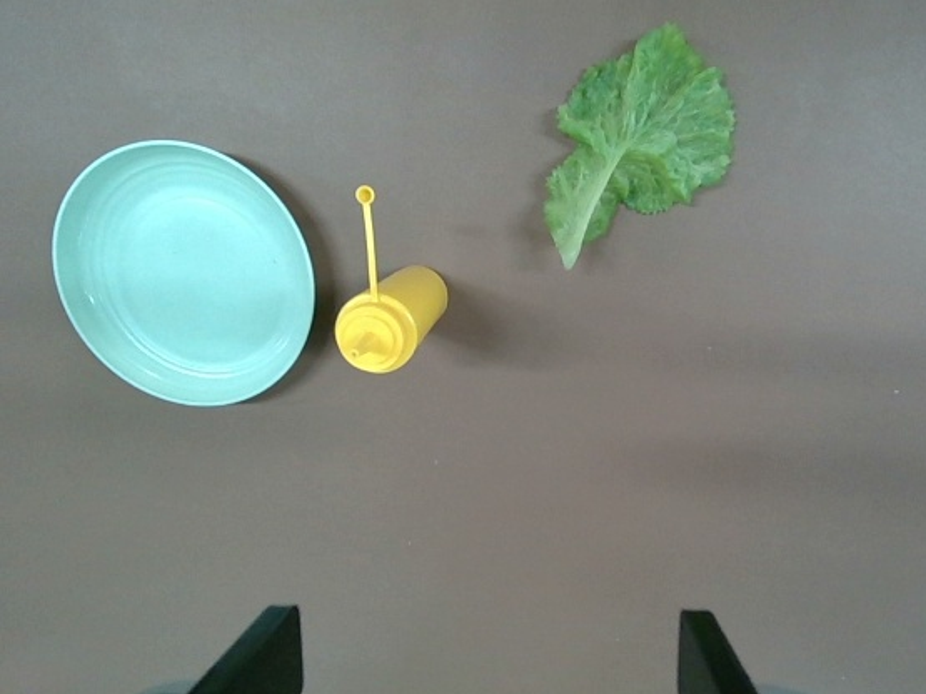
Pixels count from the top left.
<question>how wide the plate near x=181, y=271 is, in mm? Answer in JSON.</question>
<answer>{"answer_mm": 201}</answer>
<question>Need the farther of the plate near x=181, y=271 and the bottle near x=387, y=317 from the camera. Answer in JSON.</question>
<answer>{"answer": "plate"}</answer>
